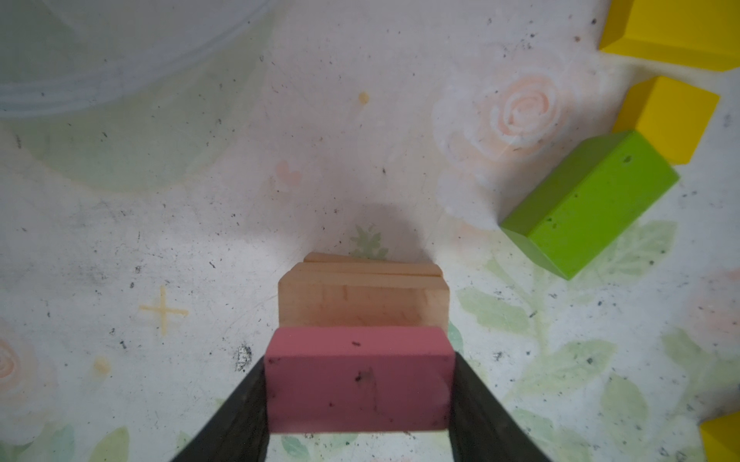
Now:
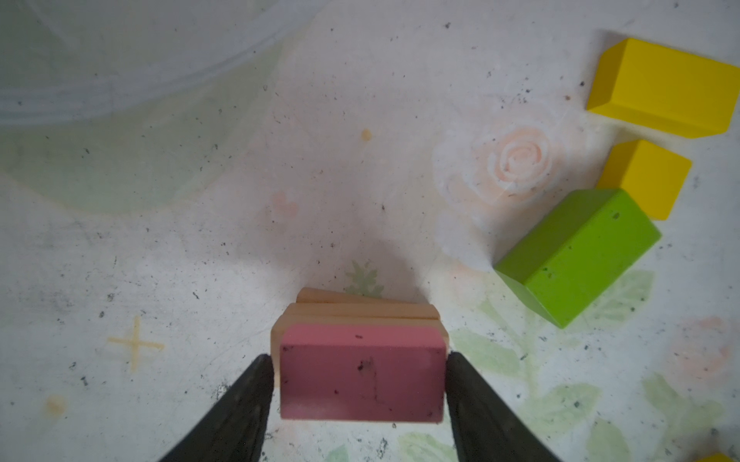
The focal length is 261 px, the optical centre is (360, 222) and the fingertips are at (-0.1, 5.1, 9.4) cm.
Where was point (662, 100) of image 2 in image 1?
[685, 29]
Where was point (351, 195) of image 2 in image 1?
[351, 160]
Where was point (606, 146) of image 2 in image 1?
[622, 88]
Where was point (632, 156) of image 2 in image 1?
[649, 95]
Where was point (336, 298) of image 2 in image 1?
[340, 262]
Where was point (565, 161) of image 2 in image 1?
[576, 108]
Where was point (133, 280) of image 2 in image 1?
[156, 252]
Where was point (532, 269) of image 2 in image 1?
[536, 221]
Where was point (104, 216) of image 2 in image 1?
[125, 195]
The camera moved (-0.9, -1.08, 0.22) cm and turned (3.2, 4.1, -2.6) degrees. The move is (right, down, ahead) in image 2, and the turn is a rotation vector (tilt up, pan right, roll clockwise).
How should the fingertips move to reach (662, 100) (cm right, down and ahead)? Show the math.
In image 1: (685, 29)
Lens distortion: small
With the camera's turn undone = (685, 29) rotated by (-3.2, -4.1, 2.6) degrees = (638, 77)
Parallax in x = 638 − 662 = -24 px
Pixels from centre = 638 − 360 = 278 px
Depth = (focal length × move right − pixels from centre × move ahead) ÷ parallax = (261 × (-0.9) − 278 × 0.22) ÷ (-24) = (-234.9 − 61.16) ÷ (-24) = -296.06 ÷ (-24) = 12.3 cm
Right of the camera ≈ 14.3 cm
Down from the camera ≈ -5.4 cm
Offset = (right, down, depth) − fingertips = (14.3, -5.4, 12.3) − (-0.1, 5.1, 9.4) = (14.4, -10.5, 2.9) cm
Between the fingers? no
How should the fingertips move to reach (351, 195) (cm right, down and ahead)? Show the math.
In image 1: (351, 160)
Lens distortion: small, but non-square pixels can throw off triangulation
Estimated depth ≈ 14.7 cm
Right of the camera = (x − centre x) × depth ÷ focal length = (351 − 360) × 14.7 ÷ 261 = -0.5 cm
Down from the camera = (y − centre y) × depth ÷ focal length = (195 − 222) × 14.7 ÷ 261 = -1.5 cm
Offset = (right, down, depth) − fingertips = (-0.5, -1.5, 14.7) − (-0.1, 5.1, 9.4) = (-0.4, -6.6, 5.3) cm
Between the fingers? no
